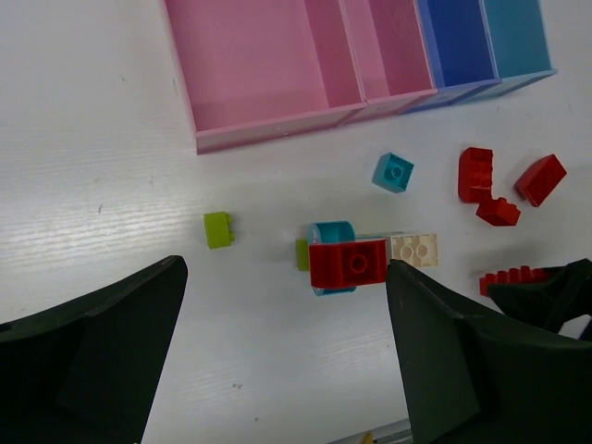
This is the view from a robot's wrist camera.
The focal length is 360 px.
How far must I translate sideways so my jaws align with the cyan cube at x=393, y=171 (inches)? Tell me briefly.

For the cyan cube at x=393, y=171: 4.3 inches to the right.

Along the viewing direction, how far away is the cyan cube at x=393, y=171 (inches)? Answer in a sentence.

It's about 15.4 inches away.

